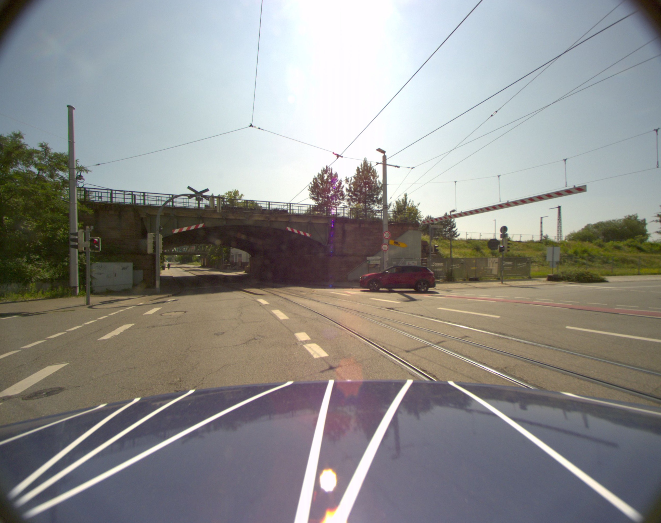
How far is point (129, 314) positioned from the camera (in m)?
8.70

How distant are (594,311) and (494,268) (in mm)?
14034

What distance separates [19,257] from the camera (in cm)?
1223

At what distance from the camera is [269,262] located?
1320 inches

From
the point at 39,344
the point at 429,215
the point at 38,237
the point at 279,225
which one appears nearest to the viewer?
the point at 39,344

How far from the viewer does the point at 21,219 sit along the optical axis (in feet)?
34.7

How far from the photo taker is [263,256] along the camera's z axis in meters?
35.5

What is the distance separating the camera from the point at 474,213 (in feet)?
39.0

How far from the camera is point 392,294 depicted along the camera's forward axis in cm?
1318

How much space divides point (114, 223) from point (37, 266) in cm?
501

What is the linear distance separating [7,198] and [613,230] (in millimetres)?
120267

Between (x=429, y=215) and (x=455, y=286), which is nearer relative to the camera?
(x=455, y=286)

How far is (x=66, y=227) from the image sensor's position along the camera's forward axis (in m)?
12.2

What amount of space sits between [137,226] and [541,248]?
55398mm

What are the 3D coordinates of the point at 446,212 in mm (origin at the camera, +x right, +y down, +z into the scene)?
(31619, -14311, 64046)

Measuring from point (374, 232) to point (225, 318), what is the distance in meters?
17.1

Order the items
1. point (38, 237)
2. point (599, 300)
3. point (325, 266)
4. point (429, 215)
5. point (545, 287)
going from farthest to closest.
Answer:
point (429, 215)
point (325, 266)
point (545, 287)
point (38, 237)
point (599, 300)

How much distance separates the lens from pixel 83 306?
33.7ft

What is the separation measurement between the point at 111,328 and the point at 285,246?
21.4m

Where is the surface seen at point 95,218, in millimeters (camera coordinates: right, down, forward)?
(-15916, -3052, 15619)

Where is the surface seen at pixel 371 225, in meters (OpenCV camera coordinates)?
(3.72, -3.63, 21.95)

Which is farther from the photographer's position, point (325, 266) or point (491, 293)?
point (325, 266)
